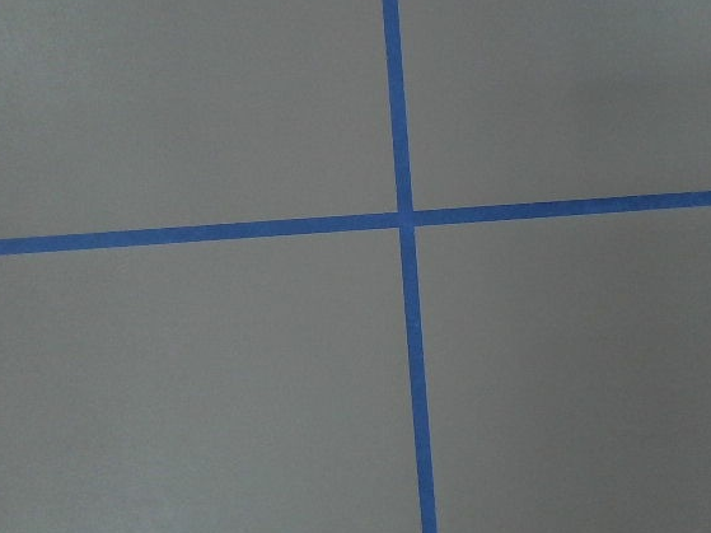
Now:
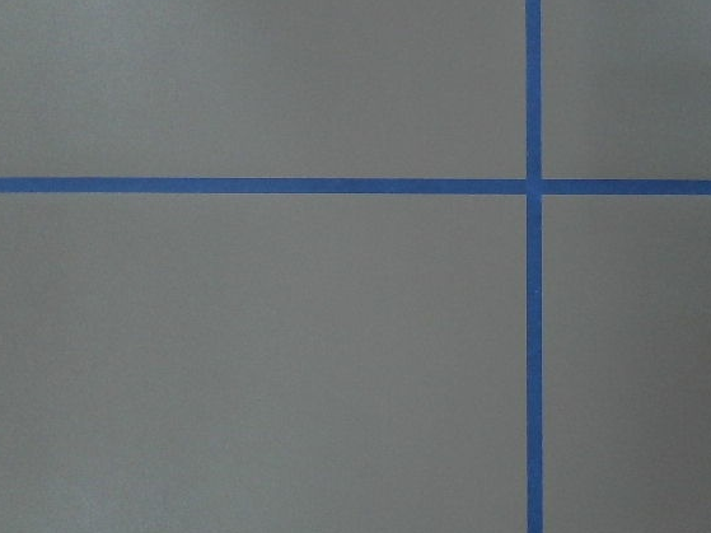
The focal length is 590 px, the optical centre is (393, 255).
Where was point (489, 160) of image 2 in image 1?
[359, 196]
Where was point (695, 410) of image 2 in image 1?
[578, 426]
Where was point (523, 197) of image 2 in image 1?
[396, 230]
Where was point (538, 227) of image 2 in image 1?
[413, 259]
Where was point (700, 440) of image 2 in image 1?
[584, 455]
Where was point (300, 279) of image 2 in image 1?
[179, 329]
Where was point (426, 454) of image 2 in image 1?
[319, 491]
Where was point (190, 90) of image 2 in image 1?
[48, 145]
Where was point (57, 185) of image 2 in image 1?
out of view
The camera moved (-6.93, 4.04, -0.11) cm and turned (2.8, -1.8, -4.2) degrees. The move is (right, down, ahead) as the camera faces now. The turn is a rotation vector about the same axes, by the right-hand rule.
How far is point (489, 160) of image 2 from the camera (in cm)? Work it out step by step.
In image 1: (359, 196)
Lens distortion: small
Corrected for the turn = (359, 196) rotated by (-2.8, 1.8, 4.2) degrees = (381, 223)
Shift in x = 381 - 489 = -108 px
Pixels from centre = 381 - 393 = -12 px
Depth = (focal length · move right - pixels from centre · move ahead) / shift = (590 · (-6.93) - (-12) · (-0.11)) / (-108) = (-4088.7 - 1.32) / (-108) = -4090.02 / (-108) = 37.9 cm
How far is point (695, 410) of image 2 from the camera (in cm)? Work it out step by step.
In image 1: (578, 426)
Lens distortion: small
Corrected for the turn = (578, 426) rotated by (-2.8, 1.8, 4.2) degrees = (587, 474)
Shift in x = 587 - 695 = -108 px
Pixels from centre = 587 - 393 = 194 px
Depth = (focal length · move right - pixels from centre · move ahead) / shift = (590 · (-6.93) - 194 · (-0.11)) / (-108) = (-4088.7 - (-21.34)) / (-108) = -4067.36 / (-108) = 37.7 cm
